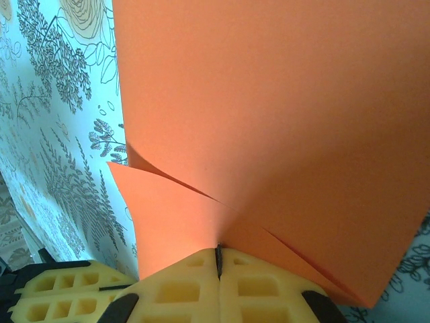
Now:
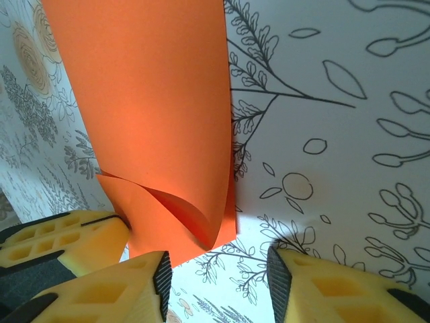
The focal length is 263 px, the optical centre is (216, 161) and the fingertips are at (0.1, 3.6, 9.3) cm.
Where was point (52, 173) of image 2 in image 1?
[61, 142]
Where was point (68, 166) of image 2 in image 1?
[93, 145]
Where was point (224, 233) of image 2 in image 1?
out of view
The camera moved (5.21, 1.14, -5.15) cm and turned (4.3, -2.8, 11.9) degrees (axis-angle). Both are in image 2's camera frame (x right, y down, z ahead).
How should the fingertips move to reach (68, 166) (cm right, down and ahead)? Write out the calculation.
In image 1: (93, 145)
Lens distortion: small
Corrected for the turn = (93, 145) rotated by (-4.3, 2.8, -11.9) degrees = (109, 189)
Disparity in x = 109 - 68 = 41 px
Pixels from centre = 109 - 216 = -107 px
Depth = (focal length · move right - pixels from centre · move ahead) / disparity = (263 · 5.21 - (-107) · (-5.15)) / 41 = (1370.23 - 551.05) / 41 = 819.18 / 41 = 20.0 cm
Right of the camera = (x - centre x) · depth / focal length = (68 - 216) · 20.0 / 263 = -11.3 cm
Down from the camera = (y - centre y) · depth / focal length = (166 - 161) · 20.0 / 263 = 0.4 cm
From the fingertips = (right, down, depth) - fingertips = (-11.3, 0.4, 20.0) - (0.1, 3.6, 9.3) = (-11.4, -3.2, 10.7) cm
Between the fingers? no
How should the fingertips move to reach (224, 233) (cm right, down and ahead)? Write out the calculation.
In image 1: out of view, so can't triangulate
Estimated depth ≈ 10.1 cm
Right of the camera = (x - centre x) · depth / focal length = (224 - 216) · 10.1 / 263 = 0.3 cm
Down from the camera = (y - centre y) · depth / focal length = (233 - 161) · 10.1 / 263 = 2.8 cm
From the fingertips = (right, down, depth) - fingertips = (0.3, 2.8, 10.1) - (0.1, 3.6, 9.3) = (0.2, -0.8, 0.8) cm
Between the fingers? maybe
